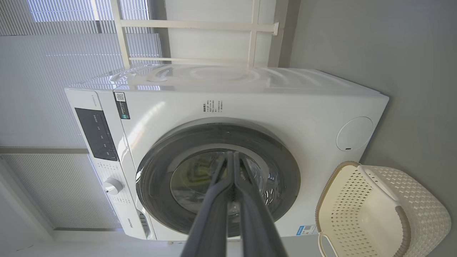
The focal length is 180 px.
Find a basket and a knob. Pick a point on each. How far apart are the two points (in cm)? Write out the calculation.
Basket: at (383, 218), depth ≈ 47.2 cm
Knob: at (111, 185), depth ≈ 50.1 cm
Difference across the image ≈ 77.2 cm
Depth difference = 50.1 - 47.2 = 2.9 cm
Straight-line distance = √(difference across the image² + depth difference²) = √(77.2² + 2.9²) = 77.3 cm
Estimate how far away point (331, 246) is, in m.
0.490
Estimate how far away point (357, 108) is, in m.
0.434
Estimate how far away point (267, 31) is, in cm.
99.2
